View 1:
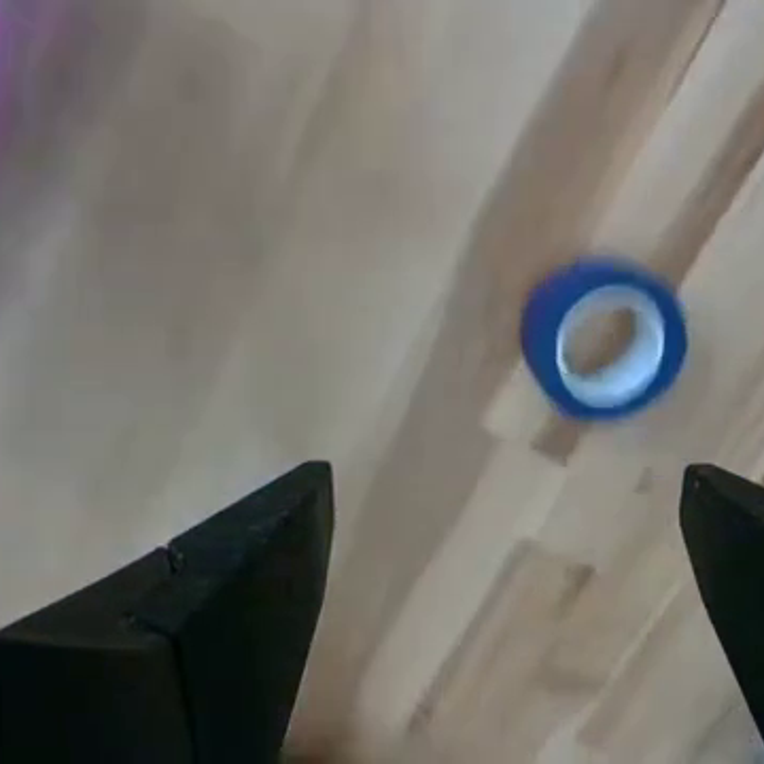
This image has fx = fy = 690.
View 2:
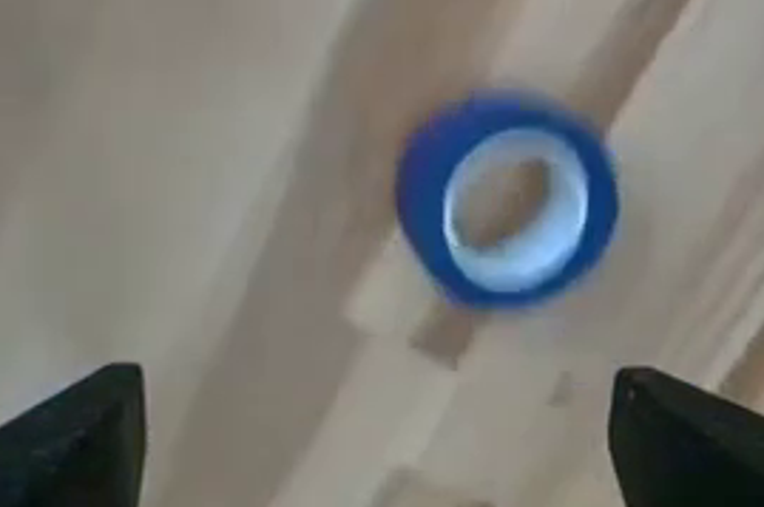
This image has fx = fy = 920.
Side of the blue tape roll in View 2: right.
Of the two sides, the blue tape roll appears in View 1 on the right.
